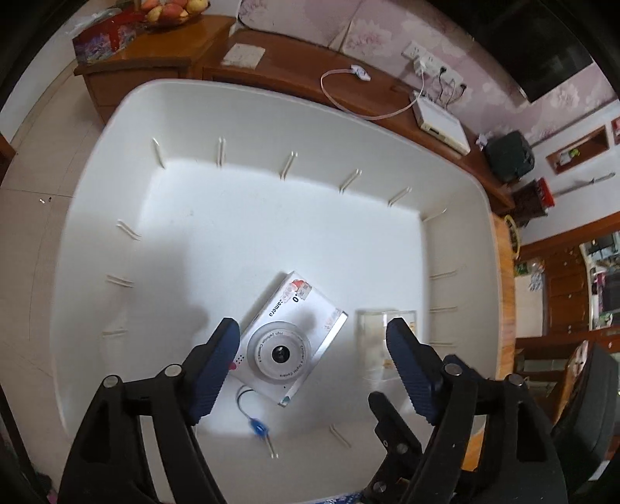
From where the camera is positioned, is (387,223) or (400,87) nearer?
(387,223)

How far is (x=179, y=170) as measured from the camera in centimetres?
17.0

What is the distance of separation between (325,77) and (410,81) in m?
0.504

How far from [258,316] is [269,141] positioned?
0.126 m

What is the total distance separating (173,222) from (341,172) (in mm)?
146

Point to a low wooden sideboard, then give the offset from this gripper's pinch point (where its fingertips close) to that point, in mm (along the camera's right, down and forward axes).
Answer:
(302, 83), offset (-26, -605, 491)

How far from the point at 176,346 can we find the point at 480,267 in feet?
0.871

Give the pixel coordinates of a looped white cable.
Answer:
(361, 73)

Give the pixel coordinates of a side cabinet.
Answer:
(147, 66)

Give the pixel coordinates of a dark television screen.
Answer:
(543, 50)

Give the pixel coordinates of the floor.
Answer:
(35, 163)

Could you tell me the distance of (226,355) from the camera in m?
0.095

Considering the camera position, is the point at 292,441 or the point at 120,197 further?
the point at 292,441

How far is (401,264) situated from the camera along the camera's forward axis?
0.229m

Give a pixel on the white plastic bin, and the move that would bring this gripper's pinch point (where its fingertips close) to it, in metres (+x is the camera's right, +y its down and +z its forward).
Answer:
(271, 116), offset (-0.026, -0.129, 0.006)

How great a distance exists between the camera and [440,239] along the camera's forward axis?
231 mm

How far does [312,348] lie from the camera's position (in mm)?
160

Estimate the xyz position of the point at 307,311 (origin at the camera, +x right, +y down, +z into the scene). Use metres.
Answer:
(-0.002, 0.037, 0.165)

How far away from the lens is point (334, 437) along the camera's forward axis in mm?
154

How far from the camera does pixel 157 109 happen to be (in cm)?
11.1

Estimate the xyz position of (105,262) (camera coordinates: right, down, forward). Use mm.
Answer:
(-127, 2, 106)

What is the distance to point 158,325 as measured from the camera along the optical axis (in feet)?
0.472

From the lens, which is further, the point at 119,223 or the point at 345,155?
the point at 345,155
